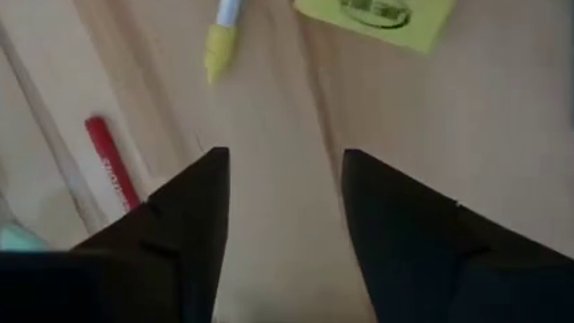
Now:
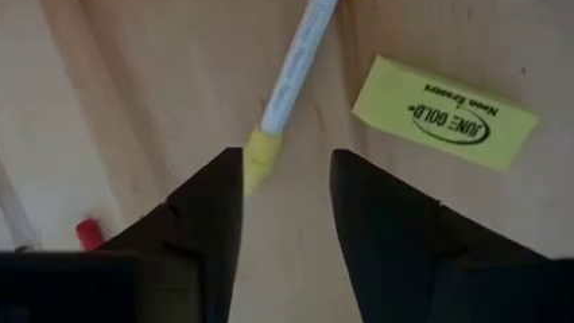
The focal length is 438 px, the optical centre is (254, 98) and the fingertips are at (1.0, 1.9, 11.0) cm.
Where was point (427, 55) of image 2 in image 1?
out of view
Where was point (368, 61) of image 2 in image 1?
out of view
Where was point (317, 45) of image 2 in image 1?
out of view
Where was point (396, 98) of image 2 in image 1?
out of view
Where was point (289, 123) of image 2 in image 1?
[241, 17]
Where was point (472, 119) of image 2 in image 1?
[393, 3]
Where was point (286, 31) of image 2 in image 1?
out of view
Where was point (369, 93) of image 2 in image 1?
out of view
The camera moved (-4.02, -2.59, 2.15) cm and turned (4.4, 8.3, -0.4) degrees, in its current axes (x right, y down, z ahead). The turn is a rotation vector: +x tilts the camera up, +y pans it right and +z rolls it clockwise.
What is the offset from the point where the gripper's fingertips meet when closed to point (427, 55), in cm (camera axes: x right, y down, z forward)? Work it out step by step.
In image 1: out of view, so can't triangulate
Depth by eye ≈ 12.9 cm
Right of the camera = (x - centre x) × depth / focal length = (427 - 254) × 12.9 / 438 = 5.1 cm
Down from the camera = (y - centre y) × depth / focal length = (55 - 98) × 12.9 / 438 = -1.3 cm
Offset = (right, down, depth) - fingertips = (5.1, -1.3, 12.9) - (1.0, 1.9, 11.0) = (4.1, -3.2, 1.9) cm
Between the fingers? no
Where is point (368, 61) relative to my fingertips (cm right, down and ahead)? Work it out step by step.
In image 1: out of view, so can't triangulate
Depth by eye ≈ 13.3 cm
Right of the camera = (x - centre x) × depth / focal length = (368 - 254) × 13.3 / 438 = 3.5 cm
Down from the camera = (y - centre y) × depth / focal length = (61 - 98) × 13.3 / 438 = -1.1 cm
Offset = (right, down, depth) - fingertips = (3.5, -1.1, 13.3) - (1.0, 1.9, 11.0) = (2.5, -3.0, 2.3) cm
Between the fingers? no
